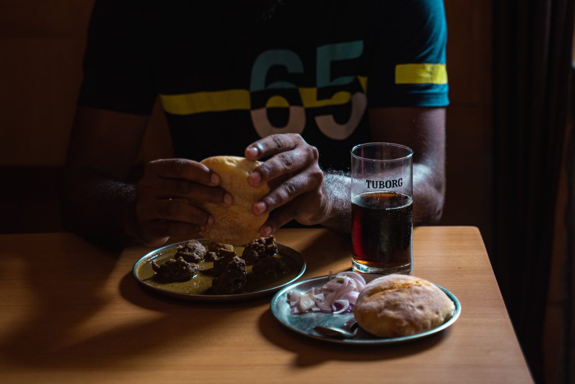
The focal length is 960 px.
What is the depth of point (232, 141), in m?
1.574
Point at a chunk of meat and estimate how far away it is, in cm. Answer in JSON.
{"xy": [174, 270], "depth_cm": 108.2}
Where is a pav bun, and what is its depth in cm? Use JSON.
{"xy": [402, 307], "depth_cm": 94.4}
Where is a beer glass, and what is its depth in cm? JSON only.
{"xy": [382, 208], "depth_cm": 106.5}
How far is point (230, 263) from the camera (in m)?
1.071
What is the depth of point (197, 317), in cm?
102.1
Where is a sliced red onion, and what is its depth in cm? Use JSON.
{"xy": [329, 294], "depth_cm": 101.6}
